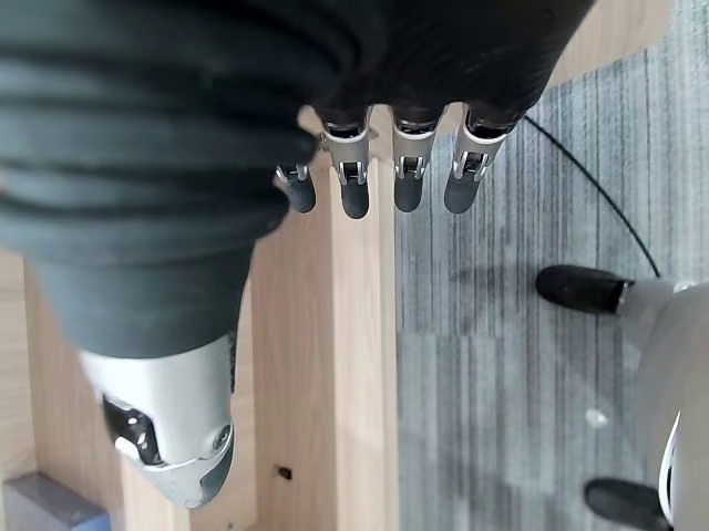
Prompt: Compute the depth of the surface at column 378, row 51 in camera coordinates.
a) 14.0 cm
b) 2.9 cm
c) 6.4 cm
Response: c)

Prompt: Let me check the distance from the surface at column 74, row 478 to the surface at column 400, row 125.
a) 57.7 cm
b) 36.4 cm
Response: a)

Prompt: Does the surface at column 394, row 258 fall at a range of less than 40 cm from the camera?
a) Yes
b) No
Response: b)

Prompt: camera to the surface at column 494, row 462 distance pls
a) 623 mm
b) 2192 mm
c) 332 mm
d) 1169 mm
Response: a)

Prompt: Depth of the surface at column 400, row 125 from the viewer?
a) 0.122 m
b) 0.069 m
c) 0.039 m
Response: a)

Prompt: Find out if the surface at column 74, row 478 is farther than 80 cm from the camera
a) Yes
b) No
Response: b)

